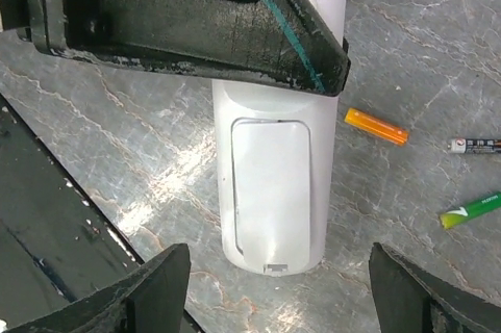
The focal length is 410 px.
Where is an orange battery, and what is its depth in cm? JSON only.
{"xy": [355, 118], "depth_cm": 27.2}
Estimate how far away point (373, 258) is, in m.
0.139
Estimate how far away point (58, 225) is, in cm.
30.5
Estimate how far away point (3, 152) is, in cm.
30.6
